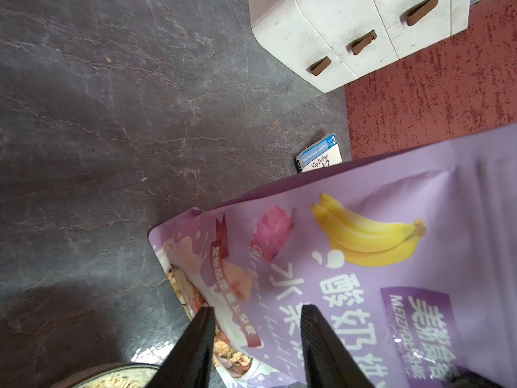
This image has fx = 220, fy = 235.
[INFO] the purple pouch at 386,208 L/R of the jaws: right
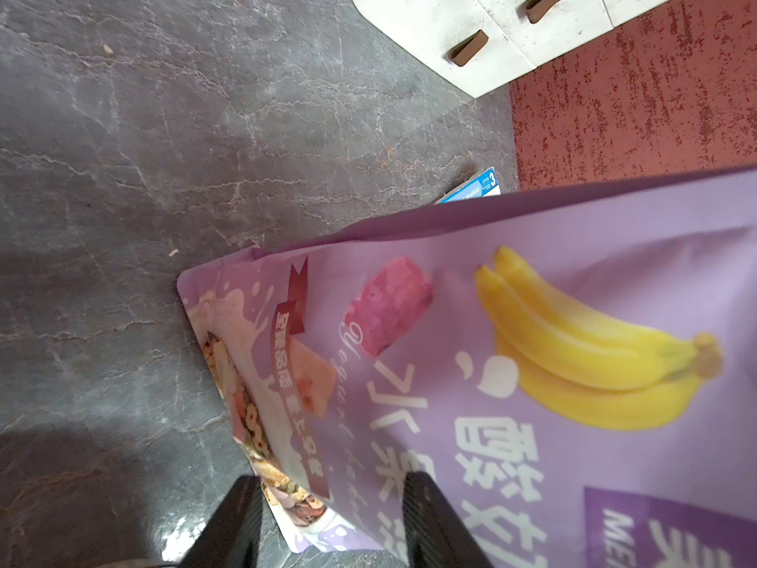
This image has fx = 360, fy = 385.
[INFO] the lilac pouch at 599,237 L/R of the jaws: right
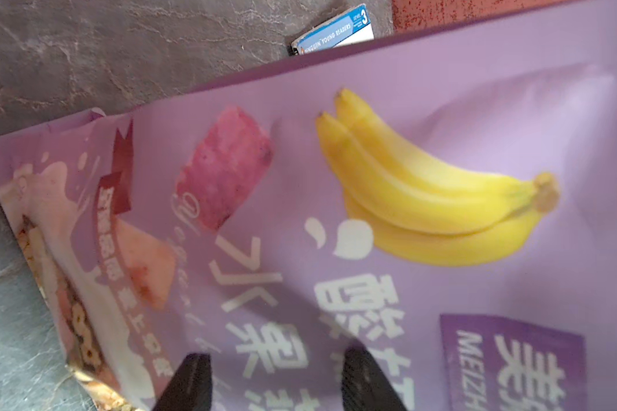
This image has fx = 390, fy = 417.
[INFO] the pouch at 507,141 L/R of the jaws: right
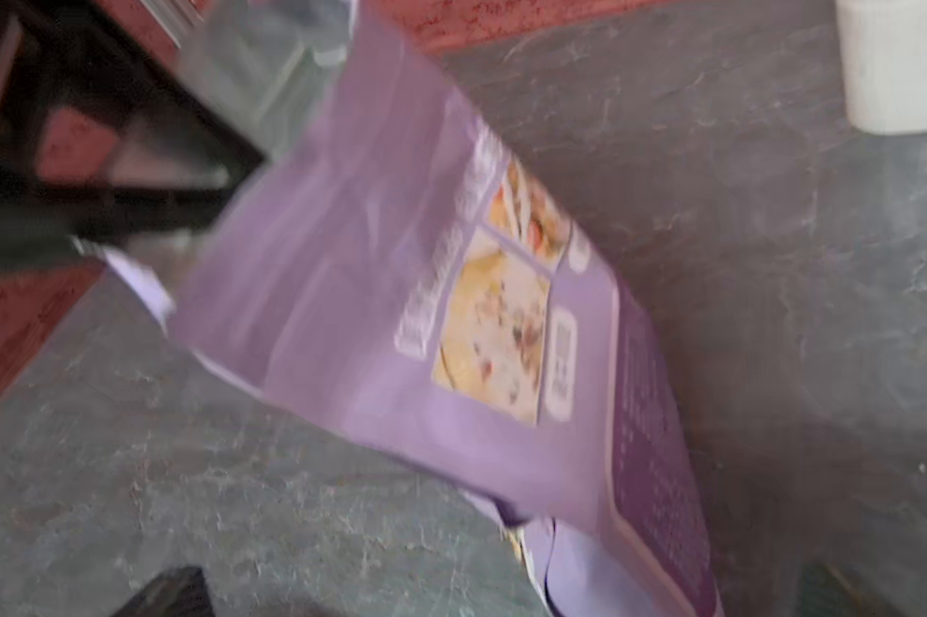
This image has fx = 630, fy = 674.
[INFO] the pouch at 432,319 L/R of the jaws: left
